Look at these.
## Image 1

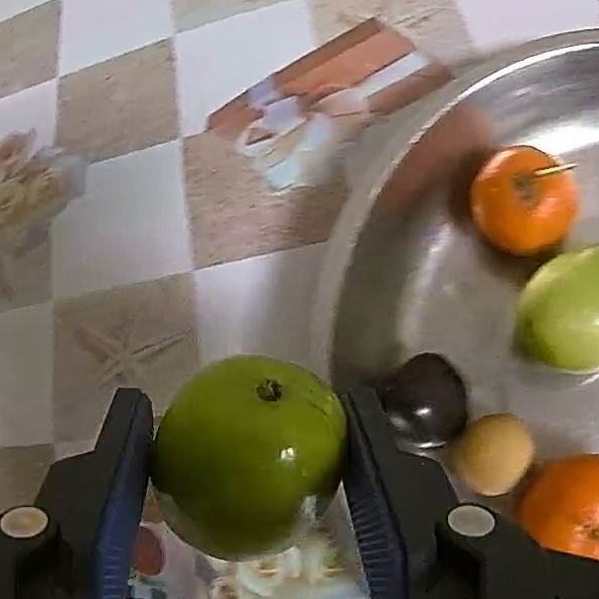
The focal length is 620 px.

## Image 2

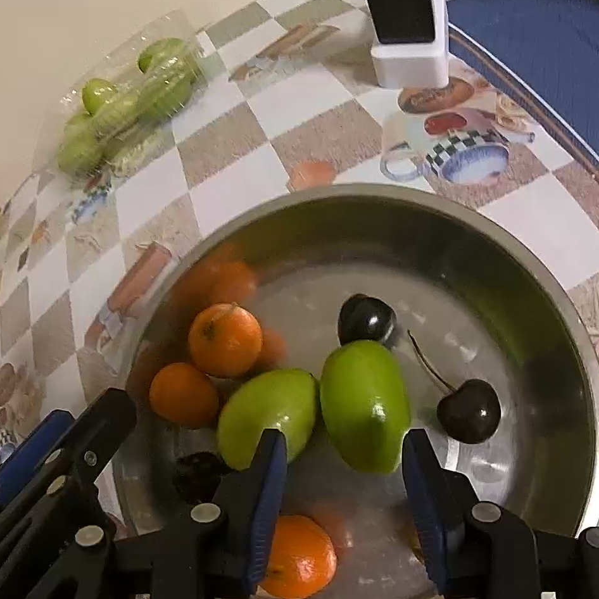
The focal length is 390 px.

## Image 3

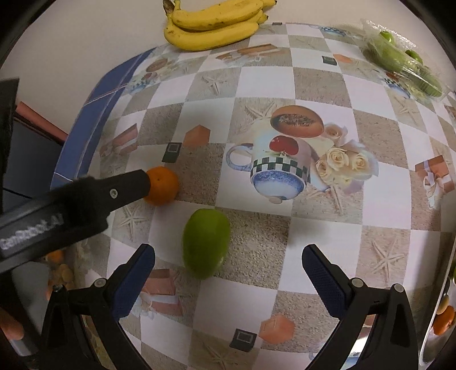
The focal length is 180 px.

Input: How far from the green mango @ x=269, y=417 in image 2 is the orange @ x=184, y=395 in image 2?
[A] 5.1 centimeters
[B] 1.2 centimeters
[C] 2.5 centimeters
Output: [A]
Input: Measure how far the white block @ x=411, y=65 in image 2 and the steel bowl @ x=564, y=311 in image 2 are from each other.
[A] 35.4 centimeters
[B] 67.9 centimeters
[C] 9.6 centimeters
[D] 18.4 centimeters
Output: [D]
